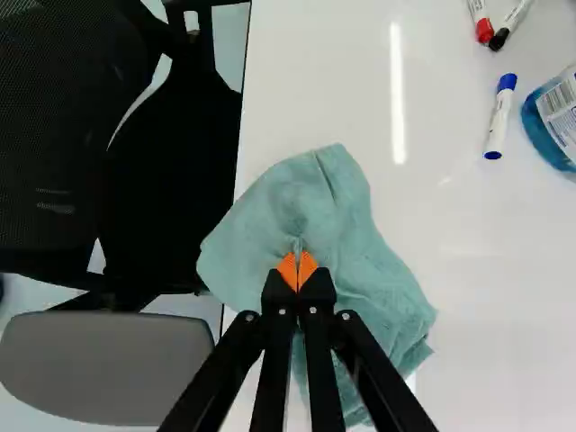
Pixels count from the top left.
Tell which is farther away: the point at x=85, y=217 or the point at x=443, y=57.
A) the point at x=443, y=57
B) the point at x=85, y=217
B
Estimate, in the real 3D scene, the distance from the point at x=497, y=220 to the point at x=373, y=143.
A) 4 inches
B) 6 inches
B
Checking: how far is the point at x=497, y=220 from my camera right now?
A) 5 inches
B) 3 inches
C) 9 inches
C
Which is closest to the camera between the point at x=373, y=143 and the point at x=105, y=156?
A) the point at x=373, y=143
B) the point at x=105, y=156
A
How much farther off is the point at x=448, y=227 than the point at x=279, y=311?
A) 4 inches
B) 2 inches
A
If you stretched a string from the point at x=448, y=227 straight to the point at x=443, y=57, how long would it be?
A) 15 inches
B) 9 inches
B
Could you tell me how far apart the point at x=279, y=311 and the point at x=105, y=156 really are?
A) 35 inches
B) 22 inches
B
